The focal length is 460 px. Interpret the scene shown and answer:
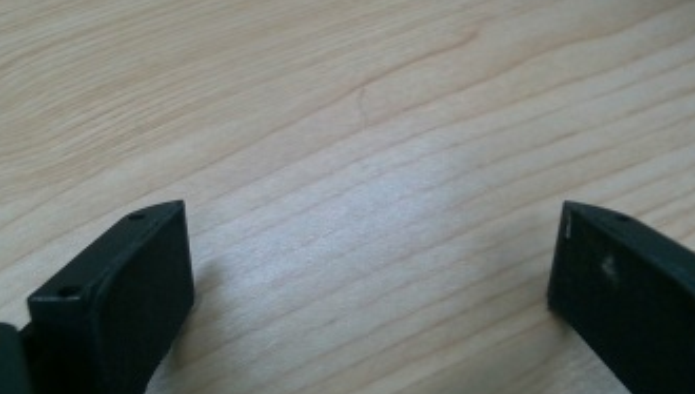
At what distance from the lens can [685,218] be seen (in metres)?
0.127

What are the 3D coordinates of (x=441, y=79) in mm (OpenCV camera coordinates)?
(29, -37, 146)

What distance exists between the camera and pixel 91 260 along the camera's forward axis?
0.227ft

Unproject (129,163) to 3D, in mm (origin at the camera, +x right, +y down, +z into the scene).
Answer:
(-64, -10, 130)

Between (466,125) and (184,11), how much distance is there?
0.327 ft

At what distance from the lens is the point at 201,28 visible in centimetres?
14.8

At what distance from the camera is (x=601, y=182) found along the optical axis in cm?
13.2

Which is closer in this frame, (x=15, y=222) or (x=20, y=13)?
(x=15, y=222)

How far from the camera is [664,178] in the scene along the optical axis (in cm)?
13.0

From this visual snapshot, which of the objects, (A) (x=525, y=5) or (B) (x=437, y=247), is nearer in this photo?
(B) (x=437, y=247)

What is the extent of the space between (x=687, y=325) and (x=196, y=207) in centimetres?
10.9

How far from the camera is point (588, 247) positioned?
86 mm

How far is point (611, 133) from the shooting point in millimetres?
136

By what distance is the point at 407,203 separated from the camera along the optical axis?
128mm

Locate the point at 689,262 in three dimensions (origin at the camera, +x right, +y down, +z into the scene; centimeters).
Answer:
(5.2, 1.0, 7.2)

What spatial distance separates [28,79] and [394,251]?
12.5cm

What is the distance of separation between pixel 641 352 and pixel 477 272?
0.048 meters

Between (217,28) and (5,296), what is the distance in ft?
0.330

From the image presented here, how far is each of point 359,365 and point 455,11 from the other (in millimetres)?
116

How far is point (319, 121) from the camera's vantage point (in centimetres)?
13.8
